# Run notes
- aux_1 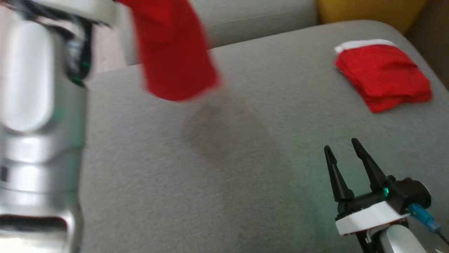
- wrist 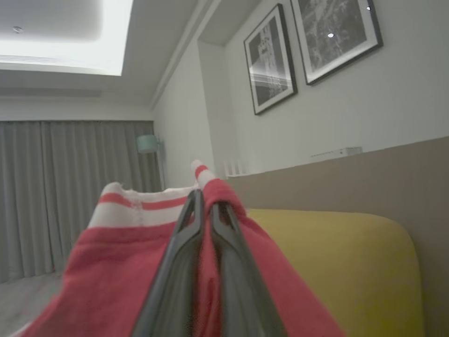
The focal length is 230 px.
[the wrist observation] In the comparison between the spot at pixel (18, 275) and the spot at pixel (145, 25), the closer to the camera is the spot at pixel (145, 25).
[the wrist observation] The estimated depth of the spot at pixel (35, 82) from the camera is 2.5 metres.
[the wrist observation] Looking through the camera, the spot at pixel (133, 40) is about 2.2 metres away.
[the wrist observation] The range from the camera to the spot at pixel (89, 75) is 2.6 metres.
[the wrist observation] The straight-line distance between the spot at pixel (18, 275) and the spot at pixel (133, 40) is 3.1 metres.
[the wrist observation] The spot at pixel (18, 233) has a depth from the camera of 2.6 metres.
